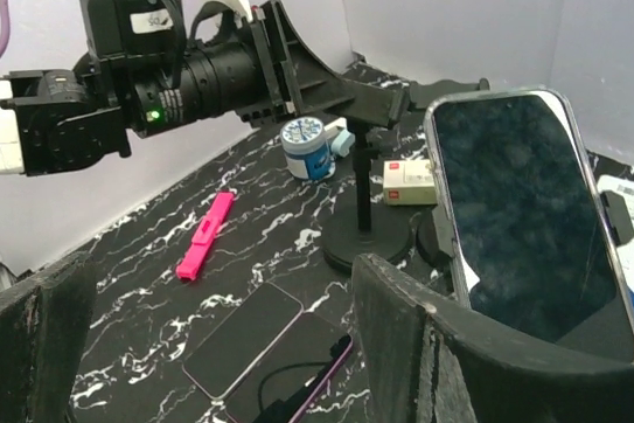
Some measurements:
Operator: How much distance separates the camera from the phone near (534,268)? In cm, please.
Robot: About 24.3 centimeters.
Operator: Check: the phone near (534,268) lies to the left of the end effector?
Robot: No.
